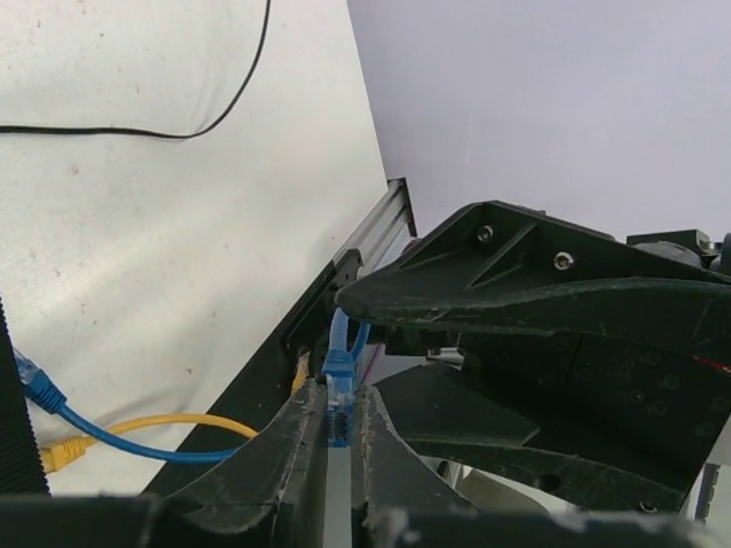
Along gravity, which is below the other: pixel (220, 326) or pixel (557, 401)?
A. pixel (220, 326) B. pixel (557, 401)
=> A. pixel (220, 326)
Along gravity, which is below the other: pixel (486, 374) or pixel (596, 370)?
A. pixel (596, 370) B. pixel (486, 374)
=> B. pixel (486, 374)
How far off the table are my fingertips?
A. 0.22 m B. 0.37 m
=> A. 0.22 m
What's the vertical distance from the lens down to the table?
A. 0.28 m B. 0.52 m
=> A. 0.28 m
